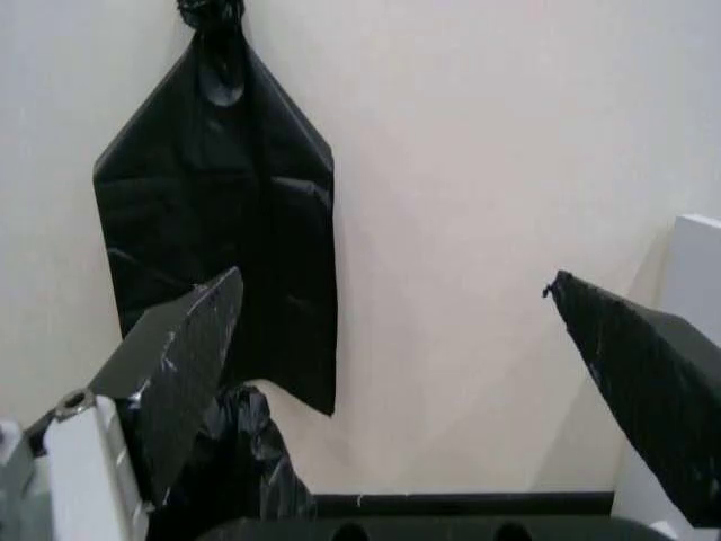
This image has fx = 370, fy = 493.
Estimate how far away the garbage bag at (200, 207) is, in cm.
43.2
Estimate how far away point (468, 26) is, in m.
0.440
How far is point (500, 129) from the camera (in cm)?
46.5
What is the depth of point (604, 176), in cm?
47.8
